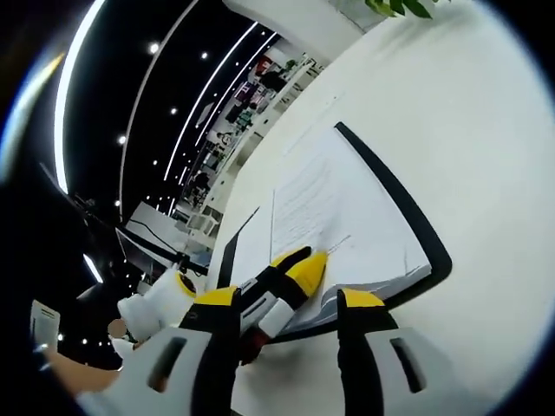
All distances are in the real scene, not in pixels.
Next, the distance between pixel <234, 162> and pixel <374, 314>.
311.1 cm

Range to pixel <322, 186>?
24.5 cm

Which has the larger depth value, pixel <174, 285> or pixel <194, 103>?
pixel <194, 103>

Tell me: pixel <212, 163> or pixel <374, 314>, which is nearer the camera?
pixel <374, 314>

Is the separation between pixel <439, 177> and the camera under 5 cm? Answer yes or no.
no

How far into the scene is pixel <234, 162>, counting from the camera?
292.2 cm

